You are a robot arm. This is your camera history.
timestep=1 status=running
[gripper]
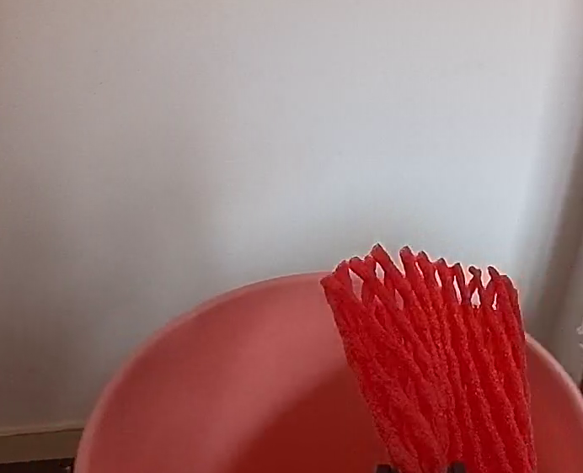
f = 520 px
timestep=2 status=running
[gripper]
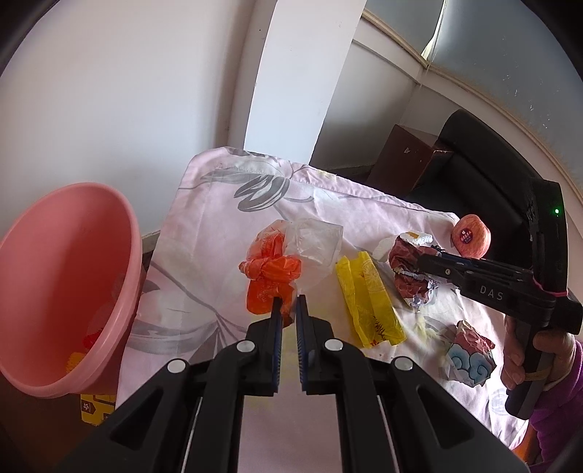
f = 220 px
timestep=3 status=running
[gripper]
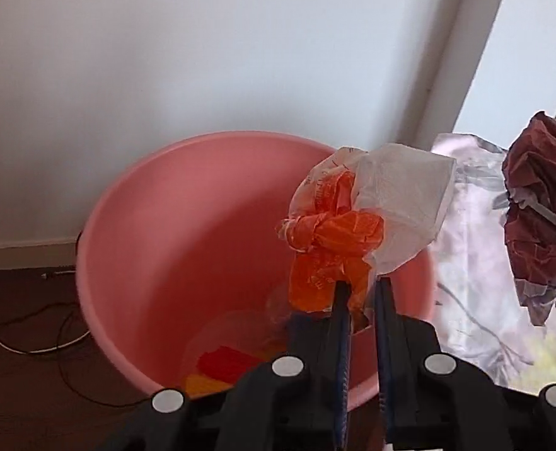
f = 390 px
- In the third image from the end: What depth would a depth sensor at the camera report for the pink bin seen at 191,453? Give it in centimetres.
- 26.3 cm
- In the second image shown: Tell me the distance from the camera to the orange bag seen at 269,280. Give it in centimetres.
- 12.1 cm
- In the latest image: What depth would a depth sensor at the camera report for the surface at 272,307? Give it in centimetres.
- 39.0 cm
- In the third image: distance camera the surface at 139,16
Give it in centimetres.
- 49.1 cm
